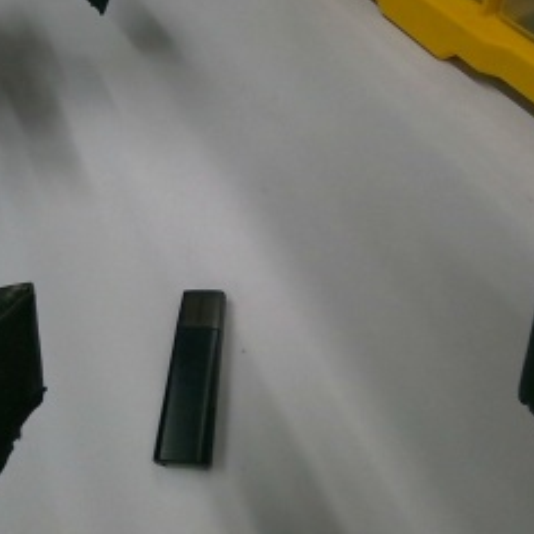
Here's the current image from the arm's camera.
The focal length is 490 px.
(1) how long the small black bar seen at (186, 428) in real life
Solution: Looks like 60 mm.
(2) gripper aperture needed for the small black bar seen at (186, 428)?
Solution: It's about 17 mm across.
(3) Depth estimate for the small black bar seen at (186, 428), please.
Solution: Roughly 153 mm from the viewpoint.
